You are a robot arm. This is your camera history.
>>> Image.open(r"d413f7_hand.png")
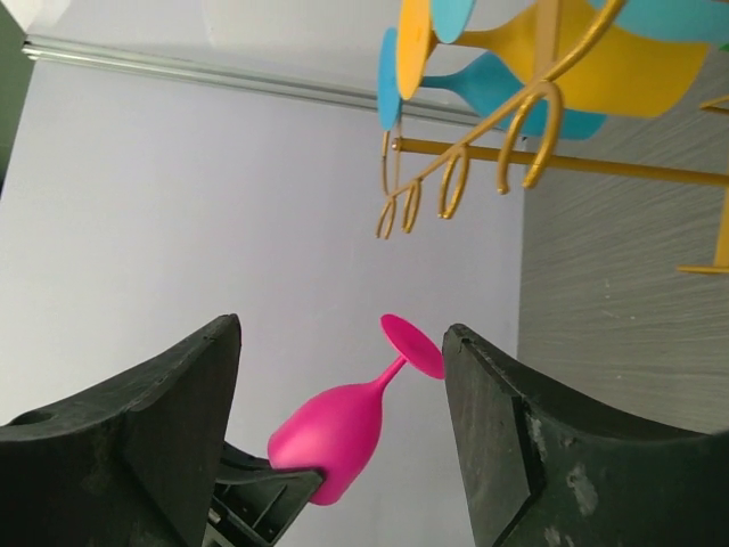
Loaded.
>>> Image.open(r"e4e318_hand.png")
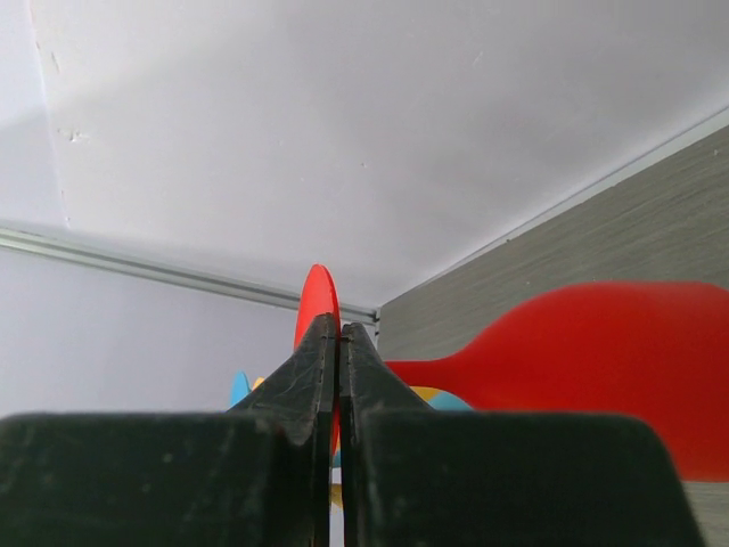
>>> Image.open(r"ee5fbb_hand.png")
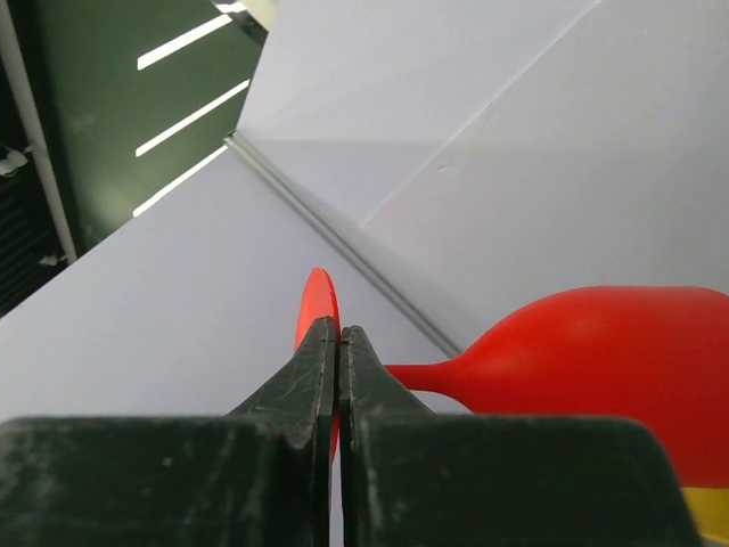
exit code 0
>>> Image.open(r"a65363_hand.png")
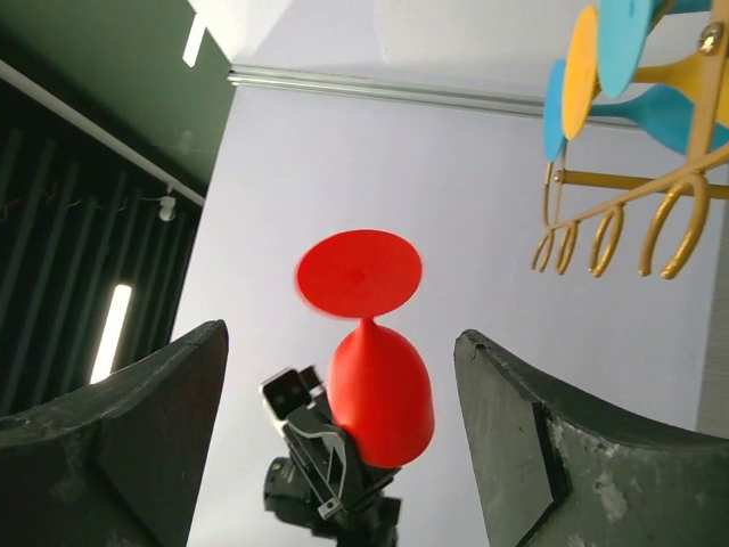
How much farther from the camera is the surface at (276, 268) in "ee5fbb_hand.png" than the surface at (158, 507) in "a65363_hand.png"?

36.5 inches

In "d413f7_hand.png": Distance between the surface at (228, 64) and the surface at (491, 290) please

25.7 inches

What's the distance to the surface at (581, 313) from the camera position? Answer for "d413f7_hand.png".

27.1 inches

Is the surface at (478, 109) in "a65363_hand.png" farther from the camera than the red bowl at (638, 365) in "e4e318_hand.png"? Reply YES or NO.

YES

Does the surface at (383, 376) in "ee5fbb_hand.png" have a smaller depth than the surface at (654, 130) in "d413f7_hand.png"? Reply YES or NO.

YES

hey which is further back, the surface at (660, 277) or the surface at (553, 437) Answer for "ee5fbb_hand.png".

The surface at (660, 277)

